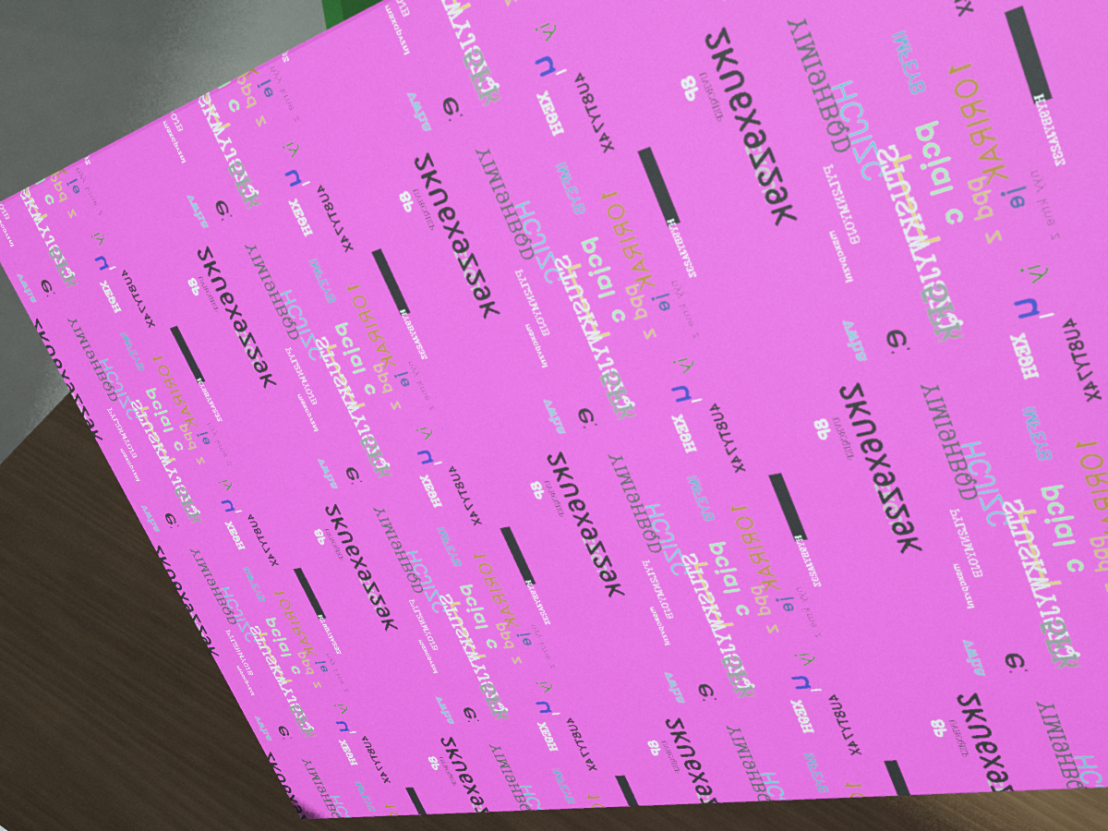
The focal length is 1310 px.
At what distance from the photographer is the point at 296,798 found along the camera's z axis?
36.8 cm

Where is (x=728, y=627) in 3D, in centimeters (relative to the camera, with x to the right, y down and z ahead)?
(3.6, 4.4, 27.2)

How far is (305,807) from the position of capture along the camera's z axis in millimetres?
368

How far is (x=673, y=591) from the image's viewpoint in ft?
0.902

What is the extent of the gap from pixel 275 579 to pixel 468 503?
2.75 inches

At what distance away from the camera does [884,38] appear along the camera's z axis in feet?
0.684

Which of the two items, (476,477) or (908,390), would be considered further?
(476,477)

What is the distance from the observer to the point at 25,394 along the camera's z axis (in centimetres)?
140.7

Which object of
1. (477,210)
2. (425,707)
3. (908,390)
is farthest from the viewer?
(425,707)

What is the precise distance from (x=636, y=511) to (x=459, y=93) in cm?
9.1

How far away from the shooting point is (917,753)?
264 mm

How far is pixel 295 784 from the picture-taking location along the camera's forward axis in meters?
0.366

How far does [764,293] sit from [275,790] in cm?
35.5

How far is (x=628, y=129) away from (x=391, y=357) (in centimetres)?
7.9

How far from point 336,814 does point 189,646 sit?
0.663ft

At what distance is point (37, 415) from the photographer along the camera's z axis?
139.3 centimetres

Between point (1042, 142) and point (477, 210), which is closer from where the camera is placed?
point (1042, 142)

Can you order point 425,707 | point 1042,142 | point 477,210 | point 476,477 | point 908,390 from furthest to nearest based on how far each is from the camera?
point 425,707 → point 476,477 → point 477,210 → point 908,390 → point 1042,142

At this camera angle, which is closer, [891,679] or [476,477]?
[891,679]

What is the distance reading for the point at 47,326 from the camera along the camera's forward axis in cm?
33.2

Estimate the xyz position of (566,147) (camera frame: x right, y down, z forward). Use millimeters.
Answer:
(2, -50, 243)

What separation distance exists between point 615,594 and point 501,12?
0.402ft

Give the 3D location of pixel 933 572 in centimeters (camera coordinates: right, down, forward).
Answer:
(7.1, 2.9, 24.5)
